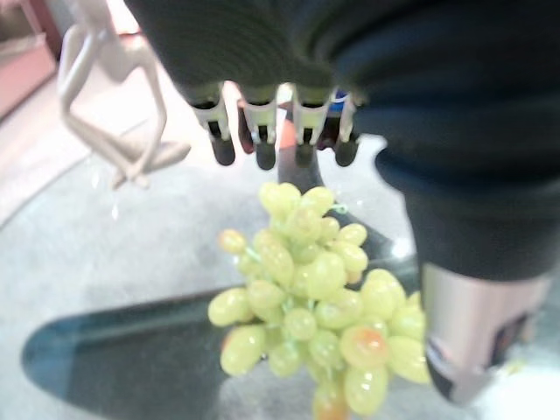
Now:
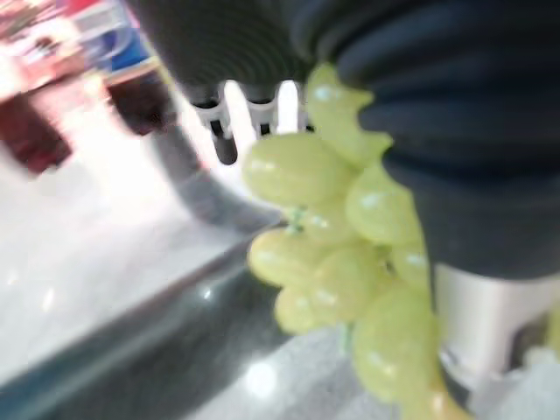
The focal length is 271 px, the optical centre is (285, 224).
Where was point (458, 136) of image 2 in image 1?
on the gripper
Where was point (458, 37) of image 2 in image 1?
on the gripper
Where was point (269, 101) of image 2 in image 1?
on the gripper
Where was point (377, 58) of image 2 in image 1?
on the gripper
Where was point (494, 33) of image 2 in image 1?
on the gripper
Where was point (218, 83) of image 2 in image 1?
on the gripper
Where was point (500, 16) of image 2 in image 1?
on the gripper
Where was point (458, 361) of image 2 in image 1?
on the gripper
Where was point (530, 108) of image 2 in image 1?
on the gripper
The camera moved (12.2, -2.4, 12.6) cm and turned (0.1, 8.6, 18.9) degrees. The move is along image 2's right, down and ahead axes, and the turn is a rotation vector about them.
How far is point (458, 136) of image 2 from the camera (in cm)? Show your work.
Match in image 1: it moves with the camera, so can't triangulate
Depth by eye ≈ 4.5 cm
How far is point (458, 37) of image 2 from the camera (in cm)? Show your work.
Match in image 1: it moves with the camera, so can't triangulate
Depth by eye ≈ 4.0 cm
